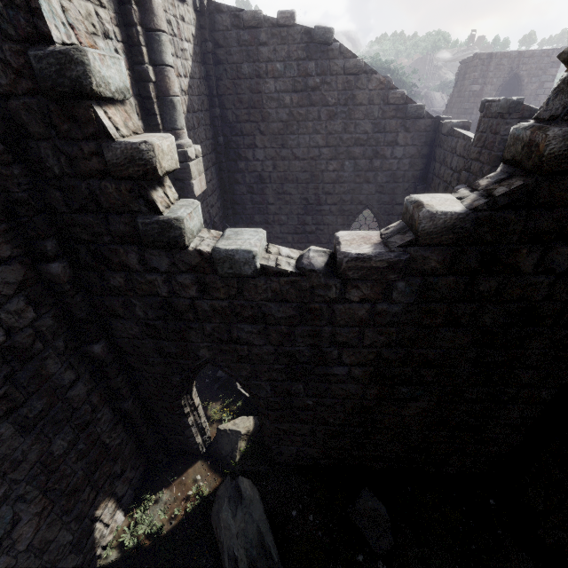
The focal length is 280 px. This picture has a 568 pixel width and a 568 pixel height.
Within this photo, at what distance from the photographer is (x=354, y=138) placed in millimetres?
11383

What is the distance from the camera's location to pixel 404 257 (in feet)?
12.9

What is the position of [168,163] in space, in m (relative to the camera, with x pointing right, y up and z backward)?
(-1.62, 1.68, -3.97)

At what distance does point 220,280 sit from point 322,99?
9.76 metres

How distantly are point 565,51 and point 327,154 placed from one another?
9222 mm

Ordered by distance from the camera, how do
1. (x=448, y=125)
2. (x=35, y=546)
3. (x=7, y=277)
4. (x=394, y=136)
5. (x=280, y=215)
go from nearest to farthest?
(x=7, y=277)
(x=35, y=546)
(x=448, y=125)
(x=394, y=136)
(x=280, y=215)

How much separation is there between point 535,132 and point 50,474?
8.33 metres

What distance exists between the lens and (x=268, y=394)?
5.77m

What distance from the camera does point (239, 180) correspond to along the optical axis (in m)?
12.7

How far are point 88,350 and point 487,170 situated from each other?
9.67 meters

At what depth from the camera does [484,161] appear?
23.7 ft

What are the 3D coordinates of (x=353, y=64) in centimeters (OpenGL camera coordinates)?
(249, 786, -1016)

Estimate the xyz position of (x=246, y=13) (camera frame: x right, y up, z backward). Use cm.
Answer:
(-130, 929, -976)

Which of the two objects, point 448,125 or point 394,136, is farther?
point 394,136

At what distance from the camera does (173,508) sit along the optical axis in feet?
22.0

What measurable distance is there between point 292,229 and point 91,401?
10.4 metres

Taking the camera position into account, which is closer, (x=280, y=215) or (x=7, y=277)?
(x=7, y=277)

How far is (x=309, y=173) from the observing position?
12.2 m

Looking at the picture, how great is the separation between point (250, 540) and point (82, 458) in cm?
370

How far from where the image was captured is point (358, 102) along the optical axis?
1077cm

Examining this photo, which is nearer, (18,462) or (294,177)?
(18,462)

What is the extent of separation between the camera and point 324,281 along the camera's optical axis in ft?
13.9

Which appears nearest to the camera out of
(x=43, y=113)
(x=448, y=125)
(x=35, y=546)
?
(x=43, y=113)
